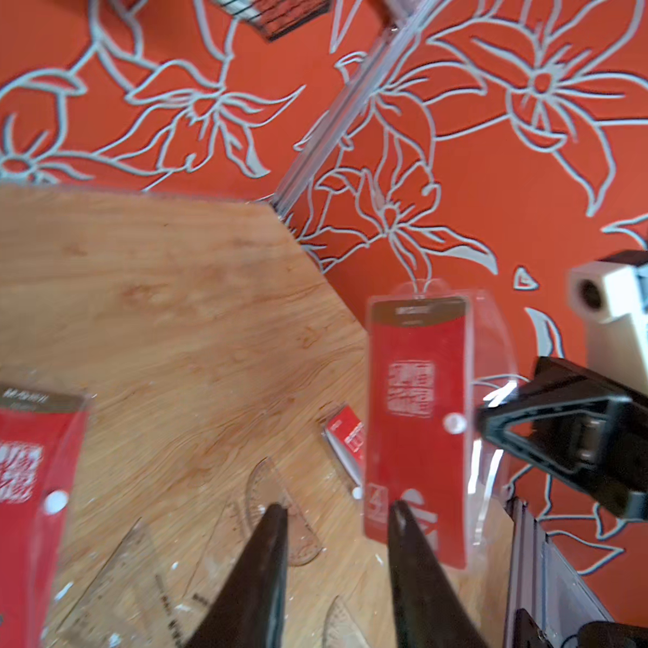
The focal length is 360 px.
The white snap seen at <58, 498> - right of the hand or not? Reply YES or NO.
NO
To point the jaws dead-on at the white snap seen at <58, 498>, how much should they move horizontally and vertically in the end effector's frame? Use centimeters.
left: 18.9, down: 12.8
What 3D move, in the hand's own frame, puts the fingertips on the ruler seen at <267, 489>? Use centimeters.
left: 6.8, down: 21.9, forward: 18.4
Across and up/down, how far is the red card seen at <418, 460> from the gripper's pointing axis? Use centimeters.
right: 5.5, down: 10.4
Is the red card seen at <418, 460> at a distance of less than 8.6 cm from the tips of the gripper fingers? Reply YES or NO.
NO
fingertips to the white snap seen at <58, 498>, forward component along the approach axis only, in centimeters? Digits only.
10.5
